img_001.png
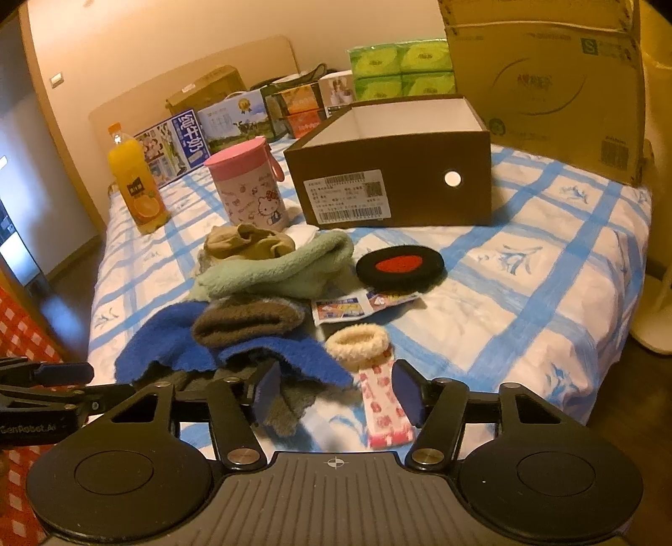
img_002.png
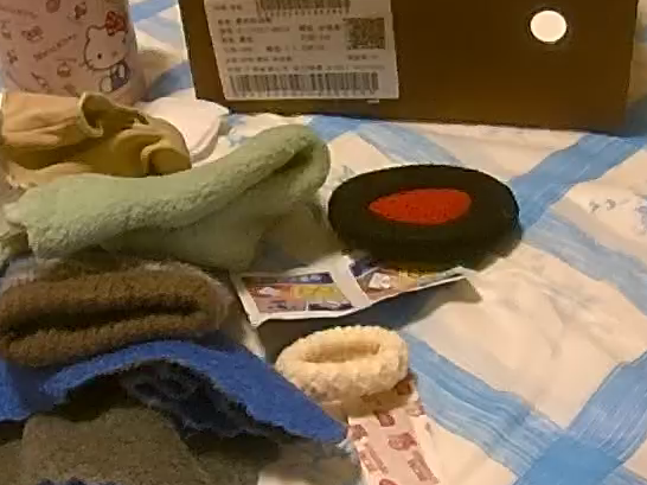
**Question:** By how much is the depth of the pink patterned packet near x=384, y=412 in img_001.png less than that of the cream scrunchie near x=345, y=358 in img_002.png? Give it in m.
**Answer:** 0.144 meters

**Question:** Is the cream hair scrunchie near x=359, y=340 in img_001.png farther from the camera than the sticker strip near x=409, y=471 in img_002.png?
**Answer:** nope

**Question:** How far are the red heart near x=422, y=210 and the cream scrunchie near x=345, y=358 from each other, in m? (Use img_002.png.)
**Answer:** approximately 0.099 meters

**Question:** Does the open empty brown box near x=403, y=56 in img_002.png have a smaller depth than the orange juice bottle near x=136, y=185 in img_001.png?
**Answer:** yep

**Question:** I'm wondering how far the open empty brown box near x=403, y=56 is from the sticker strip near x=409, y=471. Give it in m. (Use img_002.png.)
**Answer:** approximately 0.240 meters

